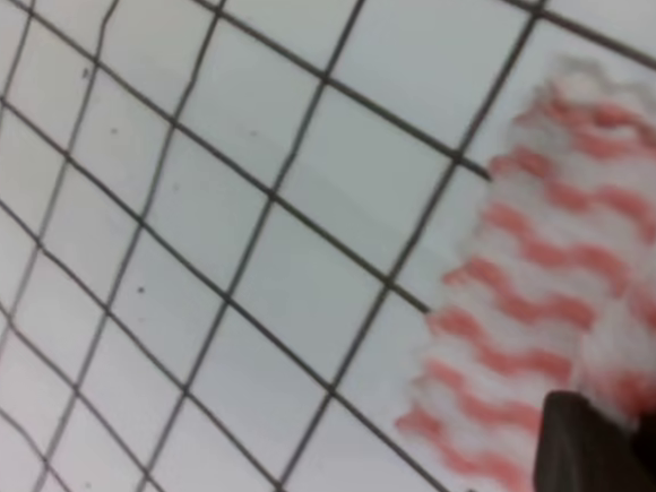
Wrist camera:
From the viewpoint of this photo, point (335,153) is twenty centimetres away.
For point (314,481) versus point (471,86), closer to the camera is point (471,86).
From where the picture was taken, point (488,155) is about eighteen centimetres away.
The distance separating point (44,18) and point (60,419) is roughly sixteen centimetres.
